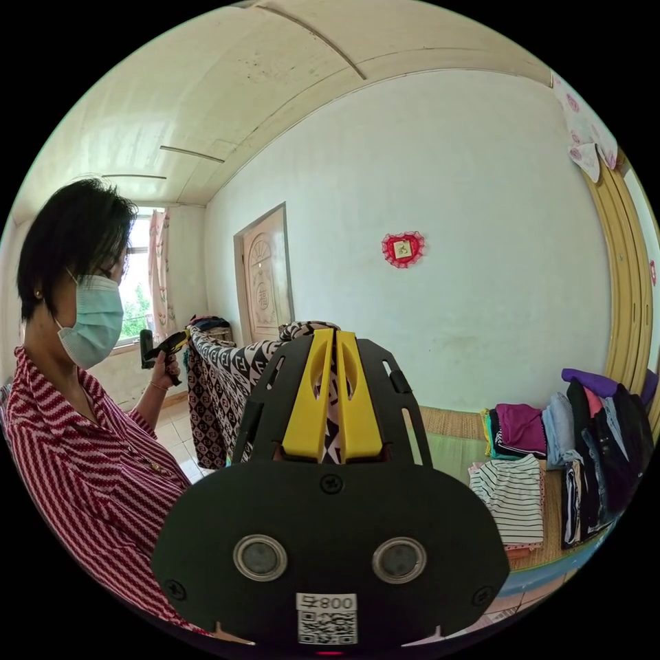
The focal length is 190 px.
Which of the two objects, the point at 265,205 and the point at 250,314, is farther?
the point at 250,314

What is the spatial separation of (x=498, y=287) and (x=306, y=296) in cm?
148.9

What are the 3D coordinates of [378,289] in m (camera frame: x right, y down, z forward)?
(0.343, -0.333, 1.328)

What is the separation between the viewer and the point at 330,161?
49.81 inches

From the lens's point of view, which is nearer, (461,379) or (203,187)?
(461,379)

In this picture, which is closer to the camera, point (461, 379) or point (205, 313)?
point (461, 379)

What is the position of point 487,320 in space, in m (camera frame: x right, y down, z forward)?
(0.983, -0.097, 0.969)

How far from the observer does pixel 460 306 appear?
3.443 feet

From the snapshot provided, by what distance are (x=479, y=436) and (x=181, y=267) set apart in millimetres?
3999

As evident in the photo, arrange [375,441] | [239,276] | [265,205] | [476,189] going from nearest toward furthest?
1. [375,441]
2. [476,189]
3. [265,205]
4. [239,276]

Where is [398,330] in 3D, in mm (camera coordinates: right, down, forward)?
(480, -37, 1310)

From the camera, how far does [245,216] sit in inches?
77.53

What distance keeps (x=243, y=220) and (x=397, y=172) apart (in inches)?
73.11

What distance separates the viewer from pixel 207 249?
8.636 ft

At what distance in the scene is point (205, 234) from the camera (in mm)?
2600

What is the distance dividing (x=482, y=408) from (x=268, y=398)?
1.56m

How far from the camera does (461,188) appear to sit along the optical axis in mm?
850

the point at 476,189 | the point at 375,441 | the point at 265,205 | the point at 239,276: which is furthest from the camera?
the point at 239,276

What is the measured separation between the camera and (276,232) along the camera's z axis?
1.77 m

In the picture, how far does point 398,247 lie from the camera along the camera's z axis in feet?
3.89

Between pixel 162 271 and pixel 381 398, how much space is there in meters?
3.40

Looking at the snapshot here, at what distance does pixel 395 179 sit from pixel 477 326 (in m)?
1.15

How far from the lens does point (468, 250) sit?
37.26 inches
